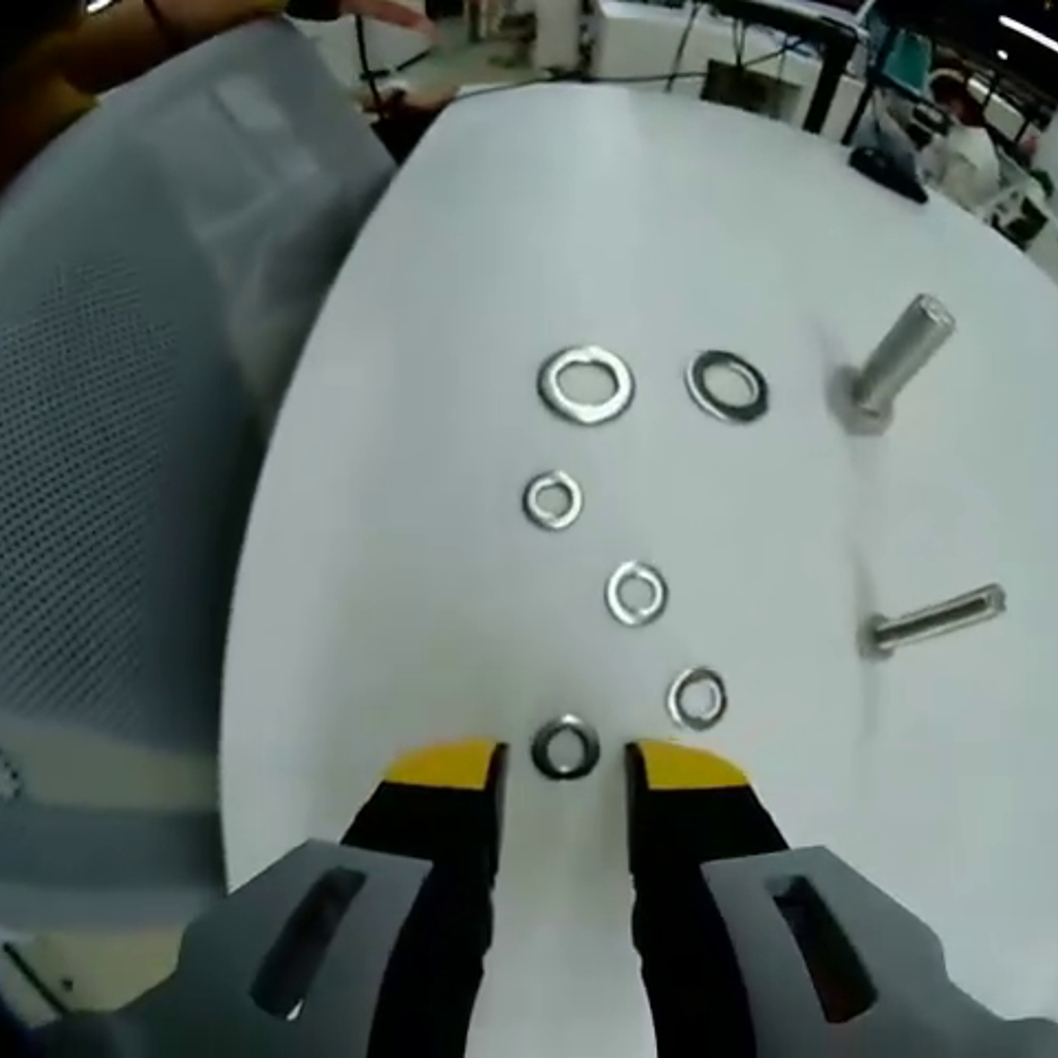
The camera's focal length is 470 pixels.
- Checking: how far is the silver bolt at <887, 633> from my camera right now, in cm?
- Depth: 12.6 cm.
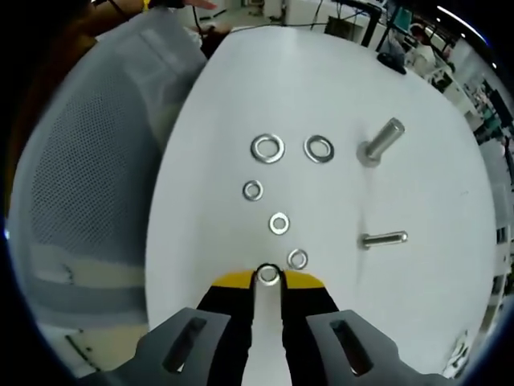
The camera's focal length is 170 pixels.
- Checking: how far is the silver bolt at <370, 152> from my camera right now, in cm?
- Depth: 15.9 cm.
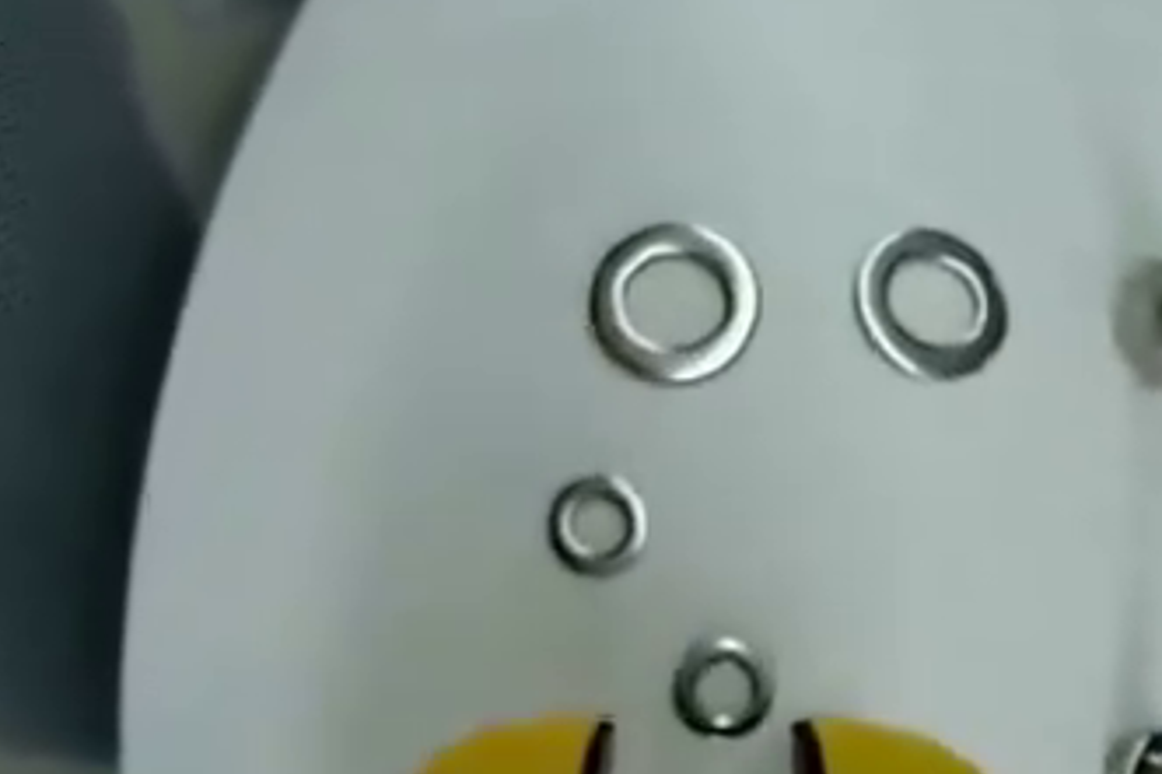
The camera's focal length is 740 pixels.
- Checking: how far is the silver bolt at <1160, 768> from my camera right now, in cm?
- Depth: 11.6 cm.
